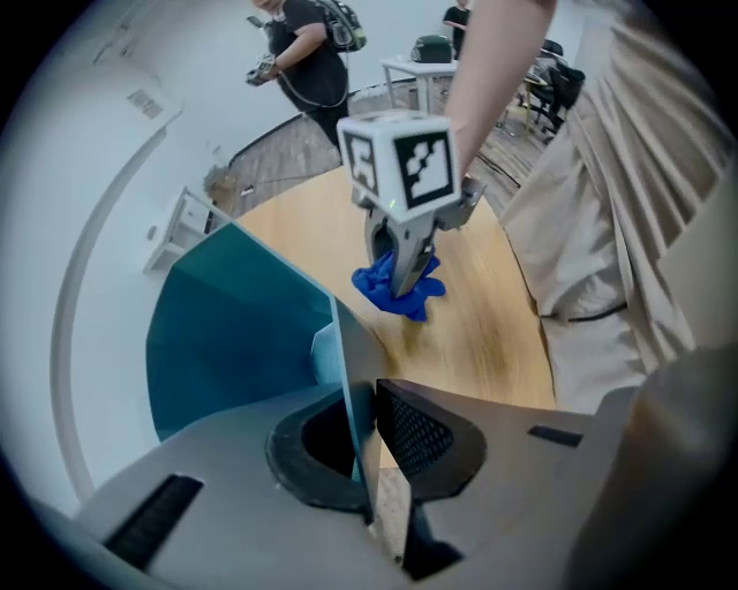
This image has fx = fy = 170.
* **greater camera distance (the surface at 384,222, the surface at 341,203):** surface at 341,203
* **lens-to-surface at 261,232 distance (cm):** 51
* **depth reading for the surface at 421,179 (cm):** 11
* **nearer item, the surface at 280,195 vs the surface at 392,171:** surface at 392,171
